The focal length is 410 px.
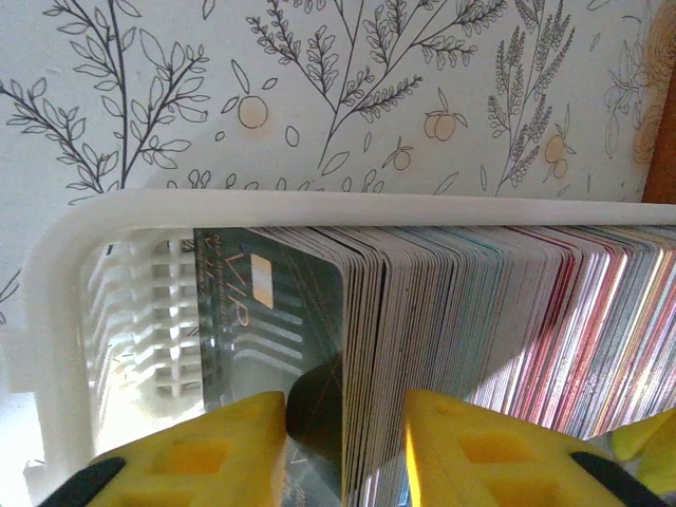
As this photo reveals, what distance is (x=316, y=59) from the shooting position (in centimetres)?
12.1

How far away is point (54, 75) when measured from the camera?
0.10 metres

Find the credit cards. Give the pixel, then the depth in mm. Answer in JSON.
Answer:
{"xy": [475, 318], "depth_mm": 101}

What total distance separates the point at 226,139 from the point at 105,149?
0.103 feet

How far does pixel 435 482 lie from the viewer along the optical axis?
61 mm

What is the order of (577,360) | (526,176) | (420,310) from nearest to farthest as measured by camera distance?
1. (420,310)
2. (577,360)
3. (526,176)

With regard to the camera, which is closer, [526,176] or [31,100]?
[31,100]

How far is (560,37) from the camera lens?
0.15 meters

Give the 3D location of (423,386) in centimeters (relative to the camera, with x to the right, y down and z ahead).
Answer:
(2.0, 3.2, 9.9)

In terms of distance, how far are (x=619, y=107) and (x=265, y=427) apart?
200 mm

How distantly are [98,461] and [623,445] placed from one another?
348 mm

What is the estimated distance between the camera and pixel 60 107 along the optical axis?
0.10 m

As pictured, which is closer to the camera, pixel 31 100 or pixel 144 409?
pixel 31 100

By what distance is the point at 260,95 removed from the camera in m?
0.12

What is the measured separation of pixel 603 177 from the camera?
0.642 ft

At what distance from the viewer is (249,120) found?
120mm

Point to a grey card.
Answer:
(255,306)

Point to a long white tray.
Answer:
[318,206]

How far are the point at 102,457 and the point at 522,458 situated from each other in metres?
0.07

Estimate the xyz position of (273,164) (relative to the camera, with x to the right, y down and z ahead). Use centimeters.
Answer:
(-2.1, -2.7, 12.7)
